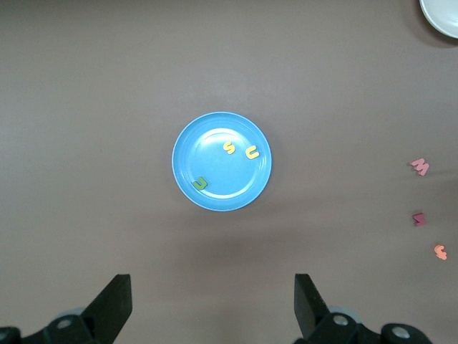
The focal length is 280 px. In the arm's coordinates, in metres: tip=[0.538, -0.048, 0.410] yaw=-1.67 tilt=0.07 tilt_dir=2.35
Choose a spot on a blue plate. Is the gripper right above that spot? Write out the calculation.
Blue plate: at (222, 191)
Going straight down, the gripper lands at: (235, 177)
Offset right in the picture ≈ -0.027 m
Offset up in the picture ≈ -0.029 m
Picture right, in the arm's axes = (cos(yaw), sin(yaw)) = (cos(-1.67), sin(-1.67)) = (-0.099, -0.995)
Picture up, in the arm's axes = (-sin(yaw), cos(yaw)) = (0.995, -0.099)
Move = offset right × picture right + offset up × picture up = -0.027 × (-0.099, -0.995) + (-0.029) × (0.995, -0.099) = (-0.026, 0.030) m
Target = tip + move = (0.538, -0.048) + (-0.026, 0.030) = (0.512, -0.018) m
Length of the move = √((-0.026)² + 0.030²) = 0.040 m
Lined up (within 0.02 m)? 0.040 ≥ 0.02, so no
